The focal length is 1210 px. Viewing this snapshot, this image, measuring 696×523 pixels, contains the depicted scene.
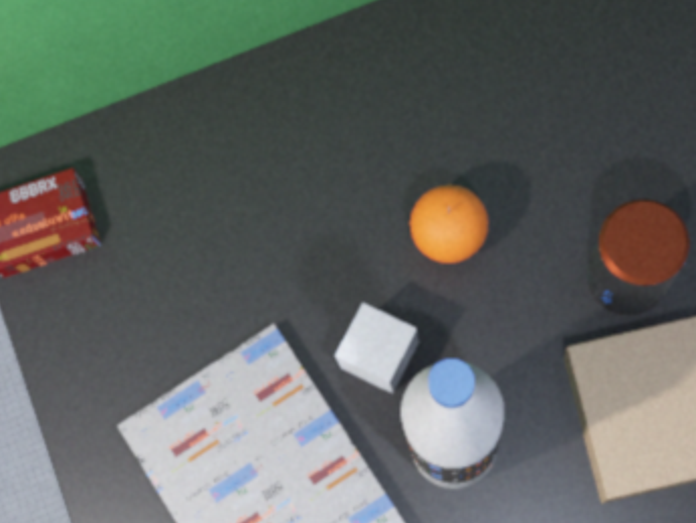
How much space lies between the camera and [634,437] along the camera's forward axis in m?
1.014

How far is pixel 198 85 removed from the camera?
1193mm

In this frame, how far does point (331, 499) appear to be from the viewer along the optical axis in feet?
3.445

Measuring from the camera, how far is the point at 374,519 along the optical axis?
3.417ft

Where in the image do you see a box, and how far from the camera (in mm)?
[37, 223], 1138 mm

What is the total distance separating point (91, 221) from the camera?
45.28 inches

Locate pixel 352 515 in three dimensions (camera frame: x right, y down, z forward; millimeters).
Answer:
(3, 222, 1044)

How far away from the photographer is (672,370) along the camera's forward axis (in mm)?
1027

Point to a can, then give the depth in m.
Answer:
[636,257], 0.991 m

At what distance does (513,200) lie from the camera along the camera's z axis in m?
1.131

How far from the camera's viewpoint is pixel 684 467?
3.289 ft

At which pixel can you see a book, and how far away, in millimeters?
[269, 491], 1057 millimeters
